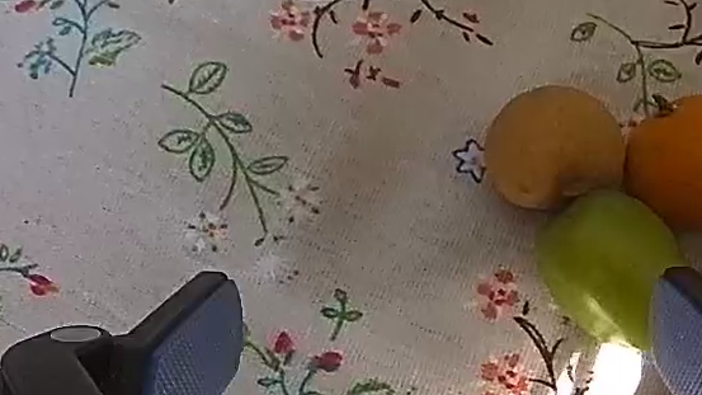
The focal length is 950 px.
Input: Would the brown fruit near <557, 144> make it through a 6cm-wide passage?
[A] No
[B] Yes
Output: [B] Yes
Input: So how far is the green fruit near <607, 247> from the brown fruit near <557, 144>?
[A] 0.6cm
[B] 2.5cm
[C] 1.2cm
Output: [B] 2.5cm
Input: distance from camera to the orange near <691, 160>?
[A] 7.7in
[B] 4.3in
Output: [A] 7.7in
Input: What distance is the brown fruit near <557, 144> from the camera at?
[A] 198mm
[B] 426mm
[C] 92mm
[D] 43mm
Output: [A] 198mm
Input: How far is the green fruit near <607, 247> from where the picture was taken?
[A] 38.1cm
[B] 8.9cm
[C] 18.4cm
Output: [C] 18.4cm
